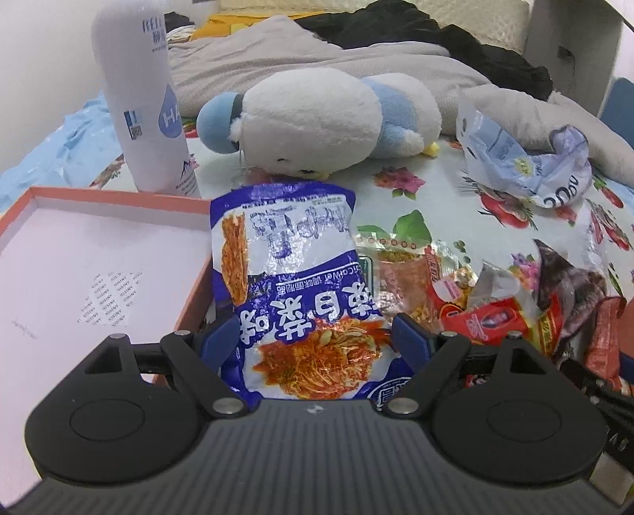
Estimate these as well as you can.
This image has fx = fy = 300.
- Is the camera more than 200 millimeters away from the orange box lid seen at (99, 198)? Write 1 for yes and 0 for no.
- 1
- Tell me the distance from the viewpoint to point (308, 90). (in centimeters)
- approx. 21.8 centimeters
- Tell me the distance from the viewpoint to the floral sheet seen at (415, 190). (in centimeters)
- approx. 29.8 centimeters
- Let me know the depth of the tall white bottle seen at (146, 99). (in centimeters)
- approx. 17.3 centimeters
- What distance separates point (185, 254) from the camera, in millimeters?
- approx. 222 millimeters
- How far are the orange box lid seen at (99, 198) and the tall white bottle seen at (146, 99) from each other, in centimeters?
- approx. 13.0 centimeters
